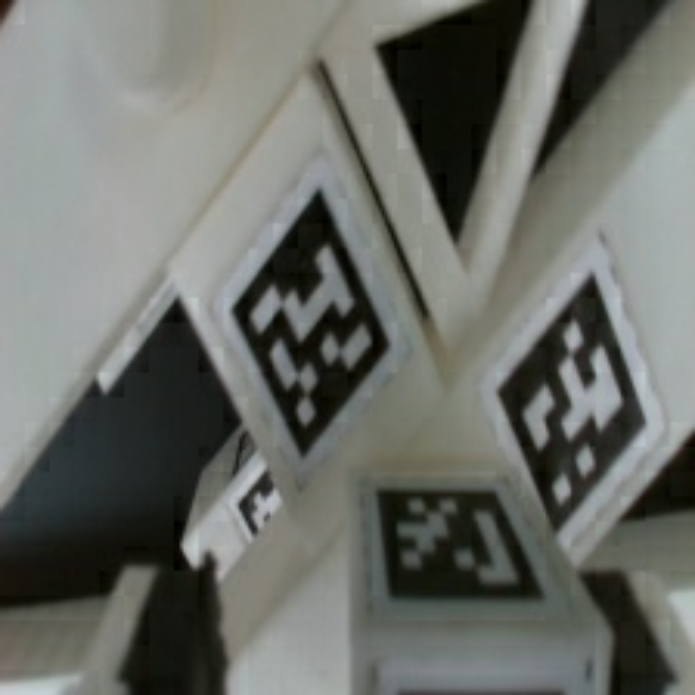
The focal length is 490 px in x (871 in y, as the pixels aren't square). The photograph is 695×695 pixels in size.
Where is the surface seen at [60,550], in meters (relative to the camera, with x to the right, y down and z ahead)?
(-0.112, 0.045, 0.189)

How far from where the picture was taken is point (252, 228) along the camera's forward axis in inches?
3.30

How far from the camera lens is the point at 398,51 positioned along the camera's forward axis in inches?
6.62

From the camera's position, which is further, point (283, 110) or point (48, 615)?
point (48, 615)

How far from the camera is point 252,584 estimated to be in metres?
0.10

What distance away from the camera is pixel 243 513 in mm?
155

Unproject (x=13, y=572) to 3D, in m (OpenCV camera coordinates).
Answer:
(-0.129, 0.050, 0.187)

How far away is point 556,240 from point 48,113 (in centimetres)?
8.7

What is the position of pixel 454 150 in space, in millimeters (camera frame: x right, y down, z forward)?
(36, -38, 173)

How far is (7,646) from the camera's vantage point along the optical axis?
164mm

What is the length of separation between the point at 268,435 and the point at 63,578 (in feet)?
0.48

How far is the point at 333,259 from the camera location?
8.5 centimetres

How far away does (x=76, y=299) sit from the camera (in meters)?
0.08

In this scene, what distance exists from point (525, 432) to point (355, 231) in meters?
0.04

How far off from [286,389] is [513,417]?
0.136ft

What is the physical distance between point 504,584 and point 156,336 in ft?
0.47

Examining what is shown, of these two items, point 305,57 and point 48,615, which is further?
point 48,615

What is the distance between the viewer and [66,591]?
0.626 feet

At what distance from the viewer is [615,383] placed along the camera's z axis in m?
0.09

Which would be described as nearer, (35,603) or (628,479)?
(628,479)

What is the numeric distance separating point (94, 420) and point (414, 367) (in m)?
0.14
